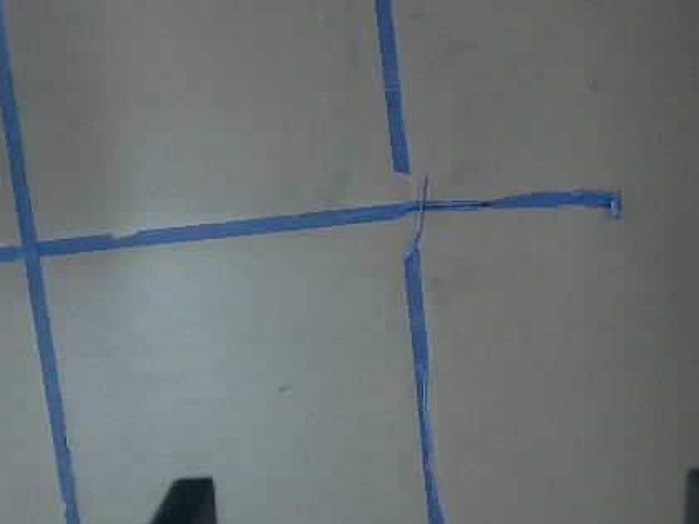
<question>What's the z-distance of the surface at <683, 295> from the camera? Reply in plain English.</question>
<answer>49 cm or so.</answer>
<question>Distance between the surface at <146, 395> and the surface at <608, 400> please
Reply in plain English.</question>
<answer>That's roughly 30 cm.</answer>
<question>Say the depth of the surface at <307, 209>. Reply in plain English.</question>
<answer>Its depth is about 49 cm.</answer>
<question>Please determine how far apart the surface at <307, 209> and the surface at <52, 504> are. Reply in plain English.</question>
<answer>Around 27 cm, point to point.</answer>
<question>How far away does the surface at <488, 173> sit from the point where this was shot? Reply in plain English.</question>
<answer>Close to 48 cm.</answer>
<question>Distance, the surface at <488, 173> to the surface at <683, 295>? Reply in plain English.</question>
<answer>Around 15 cm, point to point.</answer>
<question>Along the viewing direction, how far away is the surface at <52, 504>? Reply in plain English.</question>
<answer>About 54 cm.</answer>
